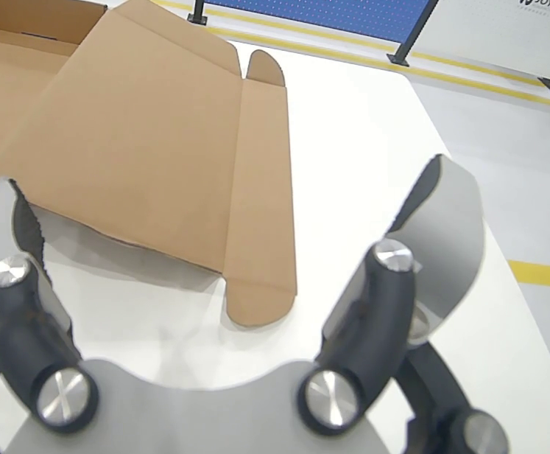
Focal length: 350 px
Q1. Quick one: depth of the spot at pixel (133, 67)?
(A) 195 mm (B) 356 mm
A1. (B) 356 mm

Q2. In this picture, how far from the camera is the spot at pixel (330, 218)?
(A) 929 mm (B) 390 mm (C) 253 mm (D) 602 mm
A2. (B) 390 mm

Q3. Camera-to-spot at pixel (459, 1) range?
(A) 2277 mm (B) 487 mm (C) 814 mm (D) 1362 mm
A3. (A) 2277 mm

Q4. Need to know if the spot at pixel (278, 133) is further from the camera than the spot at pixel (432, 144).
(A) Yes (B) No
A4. (B) No

